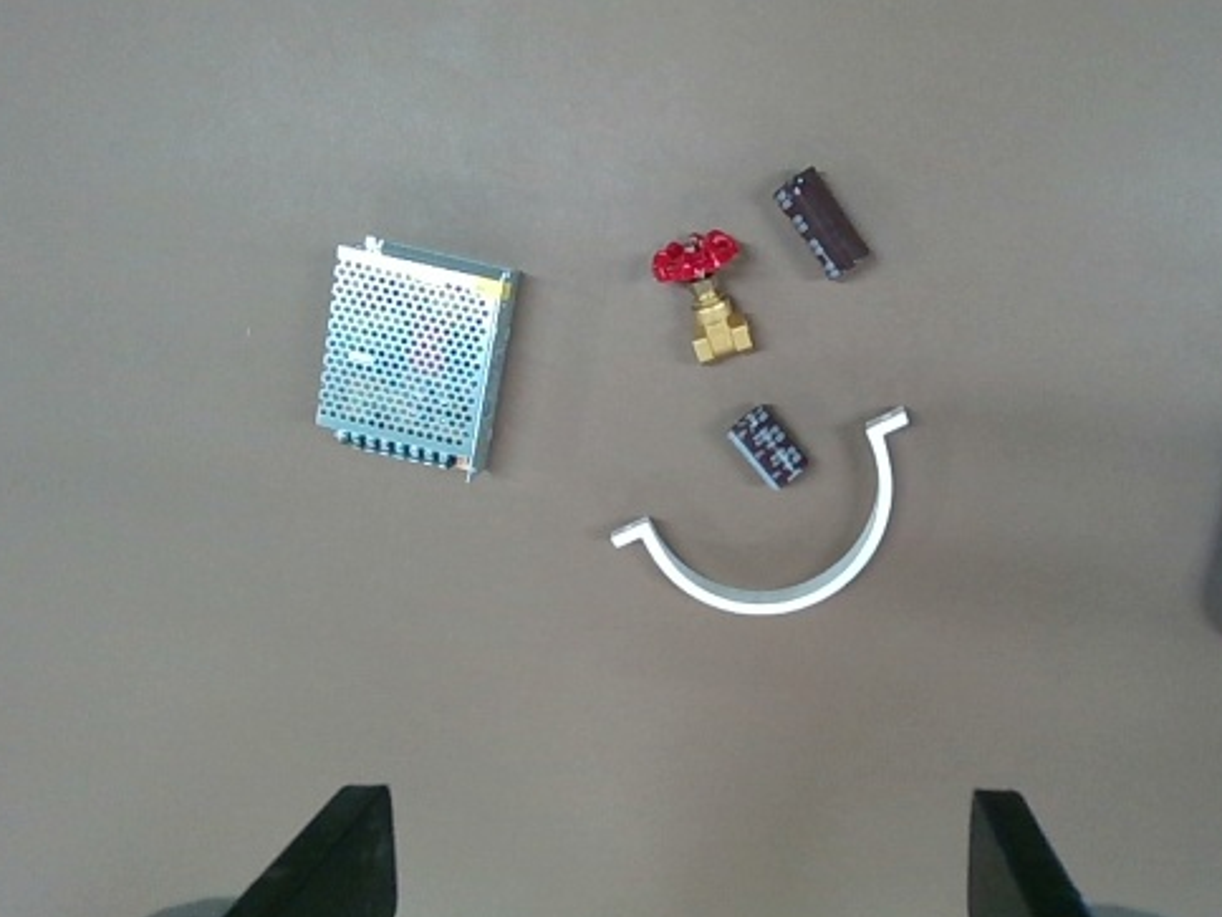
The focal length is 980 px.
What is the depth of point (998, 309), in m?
0.599
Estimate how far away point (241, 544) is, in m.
0.650
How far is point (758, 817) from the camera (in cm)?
68.0
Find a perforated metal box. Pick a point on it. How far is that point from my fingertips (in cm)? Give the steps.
Where the fingertips would meet: at (681, 843), depth ≈ 16.4 cm
Perforated metal box: at (417, 334), depth ≈ 58.5 cm
Ahead = object depth - fingertip depth = 58.5 - 16.4 = 42.1 cm
Right of the fingertips ≈ -18.4 cm
Down from the fingertips ≈ -14.5 cm
Total distance = sqrt(ahead^2 + right^2 + down^2) = sqrt(42.1^2 + (-18.4)^2 + (-14.5)^2) = 48.2 cm
